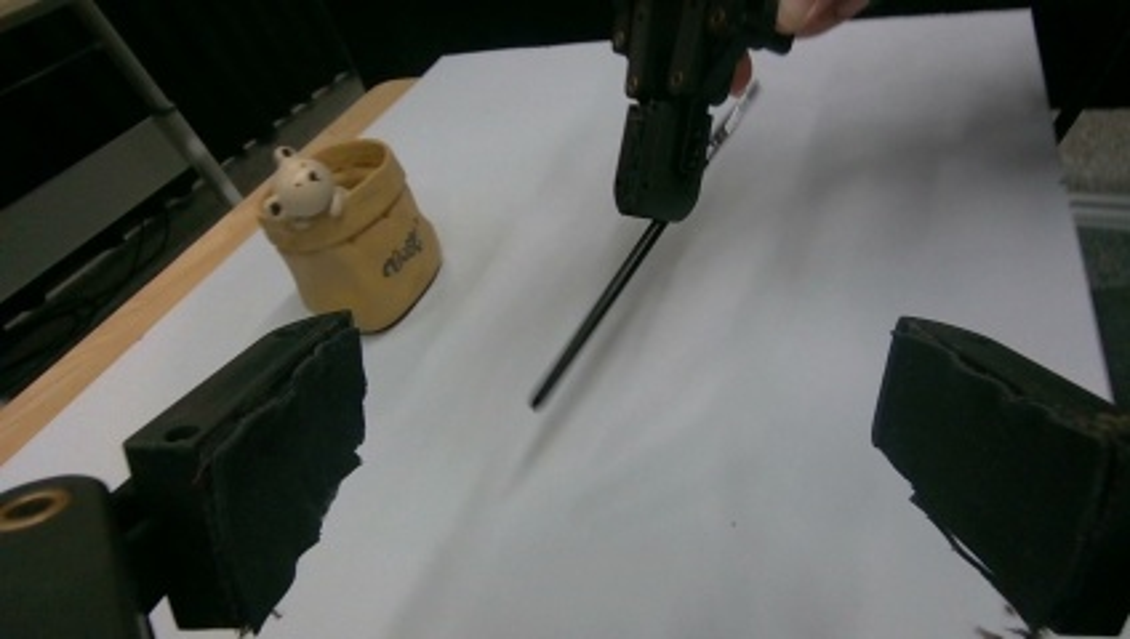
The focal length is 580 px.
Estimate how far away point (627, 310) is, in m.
0.291
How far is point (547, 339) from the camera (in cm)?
29.0
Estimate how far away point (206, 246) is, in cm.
48.8
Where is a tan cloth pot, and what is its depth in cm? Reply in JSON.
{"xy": [363, 256], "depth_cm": 29.4}
